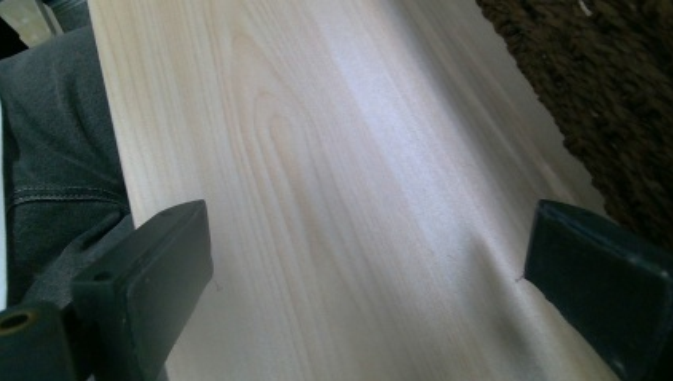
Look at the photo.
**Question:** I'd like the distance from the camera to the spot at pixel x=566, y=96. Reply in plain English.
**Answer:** It's about 118 mm away.

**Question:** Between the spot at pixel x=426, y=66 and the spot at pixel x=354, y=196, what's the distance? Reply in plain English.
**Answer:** 65 mm or so.

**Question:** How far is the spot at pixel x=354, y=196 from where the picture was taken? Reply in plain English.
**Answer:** 136 mm.

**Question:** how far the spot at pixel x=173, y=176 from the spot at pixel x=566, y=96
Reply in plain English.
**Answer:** Around 155 mm.

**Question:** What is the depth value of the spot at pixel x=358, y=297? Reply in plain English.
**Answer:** Depth: 125 mm.

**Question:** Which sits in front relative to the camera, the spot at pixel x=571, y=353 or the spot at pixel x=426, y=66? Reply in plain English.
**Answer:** Looks like the spot at pixel x=571, y=353.

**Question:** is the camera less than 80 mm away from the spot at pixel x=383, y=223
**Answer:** no

